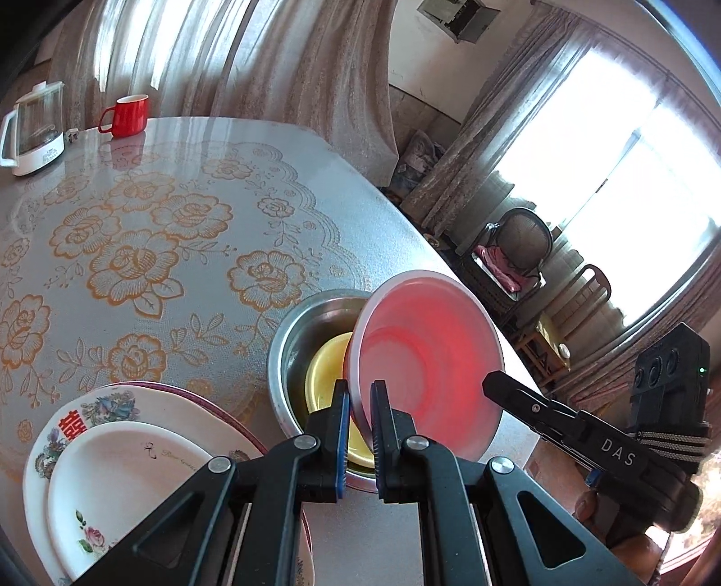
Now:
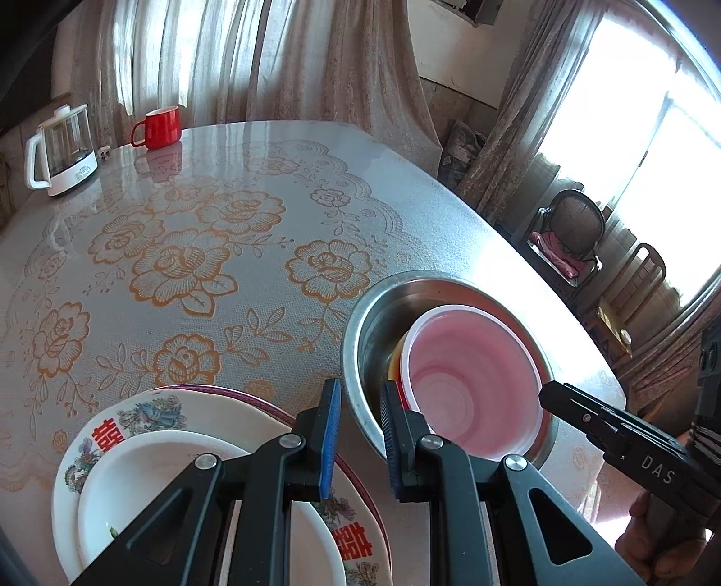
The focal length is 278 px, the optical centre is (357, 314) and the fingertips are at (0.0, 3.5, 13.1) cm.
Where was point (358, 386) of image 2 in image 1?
[279, 388]
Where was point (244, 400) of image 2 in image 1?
[188, 397]
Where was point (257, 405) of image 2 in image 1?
[199, 402]
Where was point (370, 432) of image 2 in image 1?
[289, 428]
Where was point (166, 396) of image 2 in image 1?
[122, 391]
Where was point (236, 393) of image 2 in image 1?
[182, 391]
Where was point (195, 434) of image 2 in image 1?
[149, 425]
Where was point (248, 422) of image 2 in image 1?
[191, 417]
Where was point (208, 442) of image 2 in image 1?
[160, 432]
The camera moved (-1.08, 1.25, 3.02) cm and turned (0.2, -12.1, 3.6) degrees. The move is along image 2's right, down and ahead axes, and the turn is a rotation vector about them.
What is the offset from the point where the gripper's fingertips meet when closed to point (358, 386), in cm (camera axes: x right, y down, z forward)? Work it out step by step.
In image 1: (279, 388)
Lens distortion: too large to triangulate
Depth by eye ≈ 14.7 cm
Right of the camera = (x - centre x) * depth / focal length = (358 - 357) * 14.7 / 278 = 0.1 cm
Down from the camera = (y - centre y) * depth / focal length = (386 - 314) * 14.7 / 278 = 3.8 cm
From the fingertips = (right, down, depth) - fingertips = (0.1, 3.8, 14.7) - (0.0, 3.5, 13.1) = (0.1, 0.3, 1.6) cm
Would the fingertips close on that exact spot? maybe
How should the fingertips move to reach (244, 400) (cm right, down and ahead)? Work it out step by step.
In image 1: (188, 397)
Lens distortion: too large to triangulate
Depth by eye ≈ 14.8 cm
Right of the camera ≈ -6.7 cm
Down from the camera ≈ 5.0 cm
From the fingertips = (right, down, depth) - fingertips = (-6.7, 5.0, 14.8) - (0.0, 3.5, 13.1) = (-6.7, 1.5, 1.7) cm
Would the fingertips close on that exact spot? no
